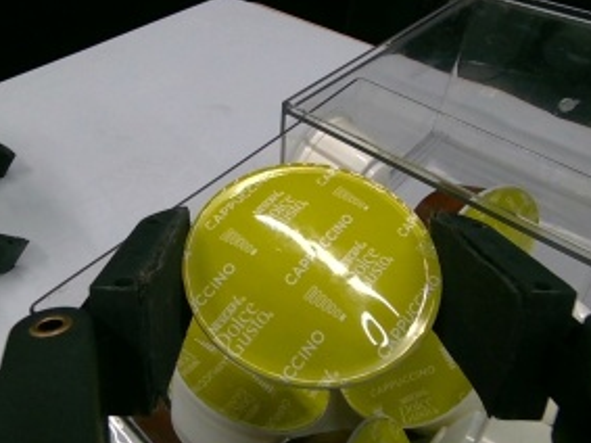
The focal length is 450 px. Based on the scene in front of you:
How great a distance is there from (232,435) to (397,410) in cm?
4.9

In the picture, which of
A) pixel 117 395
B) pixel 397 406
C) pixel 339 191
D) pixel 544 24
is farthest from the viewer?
pixel 544 24

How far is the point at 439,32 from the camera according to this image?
267 millimetres

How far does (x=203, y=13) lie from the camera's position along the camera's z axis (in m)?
0.505

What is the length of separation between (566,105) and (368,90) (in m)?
0.164

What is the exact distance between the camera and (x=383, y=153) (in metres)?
0.169

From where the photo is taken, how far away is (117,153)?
13.04 inches

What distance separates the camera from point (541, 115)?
309 millimetres

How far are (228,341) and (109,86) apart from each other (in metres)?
0.378

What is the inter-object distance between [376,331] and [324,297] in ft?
0.034

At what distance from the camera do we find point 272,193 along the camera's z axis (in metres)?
0.093

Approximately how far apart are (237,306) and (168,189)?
0.248 metres

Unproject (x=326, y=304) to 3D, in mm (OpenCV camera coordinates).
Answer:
(5, 14, 79)

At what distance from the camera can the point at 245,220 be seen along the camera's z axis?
8.8cm

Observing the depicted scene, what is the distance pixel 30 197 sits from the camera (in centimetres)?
29.4

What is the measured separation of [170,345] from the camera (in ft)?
0.262

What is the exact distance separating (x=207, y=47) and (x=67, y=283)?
381 millimetres

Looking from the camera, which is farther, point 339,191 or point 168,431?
point 168,431

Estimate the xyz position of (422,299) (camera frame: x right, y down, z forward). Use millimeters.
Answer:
(23, 14, 82)

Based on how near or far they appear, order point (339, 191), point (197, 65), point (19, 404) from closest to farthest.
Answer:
1. point (19, 404)
2. point (339, 191)
3. point (197, 65)

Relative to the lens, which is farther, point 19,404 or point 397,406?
point 397,406

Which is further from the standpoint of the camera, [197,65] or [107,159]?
[197,65]

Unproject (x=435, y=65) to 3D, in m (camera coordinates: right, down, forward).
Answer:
(0.088, -0.098, 0.293)
